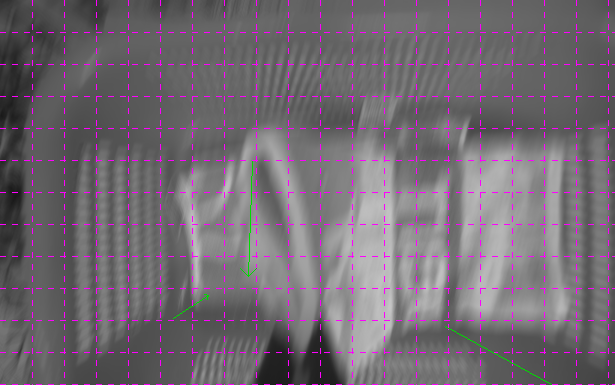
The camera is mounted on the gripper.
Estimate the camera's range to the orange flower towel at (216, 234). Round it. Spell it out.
Nineteen centimetres.

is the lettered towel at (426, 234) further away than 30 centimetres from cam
Nope.

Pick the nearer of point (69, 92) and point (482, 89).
Point (69, 92).

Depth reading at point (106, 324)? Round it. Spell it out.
Sixteen centimetres.

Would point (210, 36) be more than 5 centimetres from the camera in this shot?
Yep.

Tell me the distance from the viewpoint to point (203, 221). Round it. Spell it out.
Nineteen centimetres.

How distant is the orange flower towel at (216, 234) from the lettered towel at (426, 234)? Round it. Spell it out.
Seventeen centimetres.

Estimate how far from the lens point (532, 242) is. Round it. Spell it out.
Fifteen centimetres.

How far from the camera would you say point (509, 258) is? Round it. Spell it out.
Sixteen centimetres.

